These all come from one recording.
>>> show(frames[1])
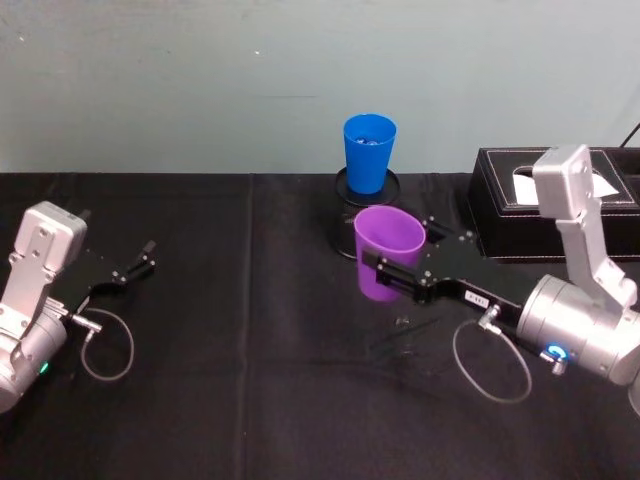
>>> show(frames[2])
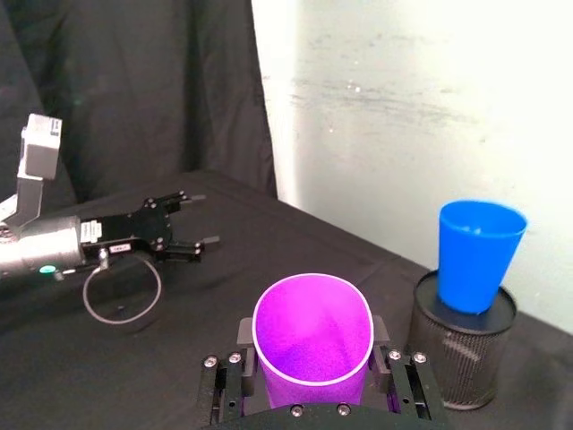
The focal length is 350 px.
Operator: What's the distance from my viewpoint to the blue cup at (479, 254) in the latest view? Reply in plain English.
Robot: Somewhere near 26.1 cm.
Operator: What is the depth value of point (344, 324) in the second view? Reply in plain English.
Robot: The camera is 16.6 cm from point (344, 324) in the second view.
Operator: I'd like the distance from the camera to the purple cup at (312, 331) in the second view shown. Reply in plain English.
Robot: Depth: 17.3 cm.
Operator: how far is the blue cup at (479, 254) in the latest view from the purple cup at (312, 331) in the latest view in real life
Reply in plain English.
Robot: Around 16.1 cm, point to point.
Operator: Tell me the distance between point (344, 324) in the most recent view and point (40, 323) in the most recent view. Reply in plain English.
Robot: Somewhere around 45.2 cm.
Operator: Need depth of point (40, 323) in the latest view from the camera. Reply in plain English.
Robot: 44.9 cm or so.
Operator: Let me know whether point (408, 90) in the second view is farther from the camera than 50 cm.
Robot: yes
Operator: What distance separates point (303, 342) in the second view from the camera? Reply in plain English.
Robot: The camera is 17.4 cm from point (303, 342) in the second view.
